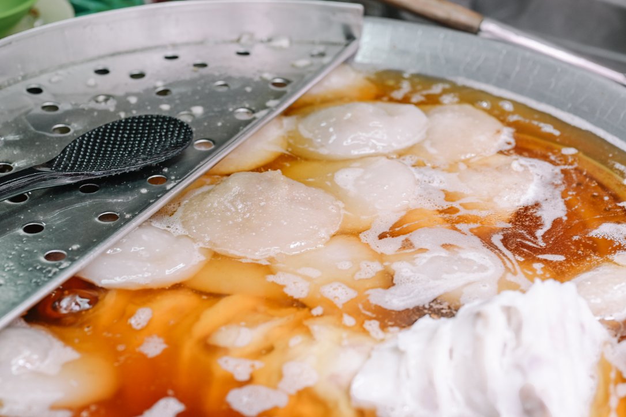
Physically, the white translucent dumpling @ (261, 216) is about 9.0 cm in length.
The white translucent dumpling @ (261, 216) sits 53.7 cm from the camera.
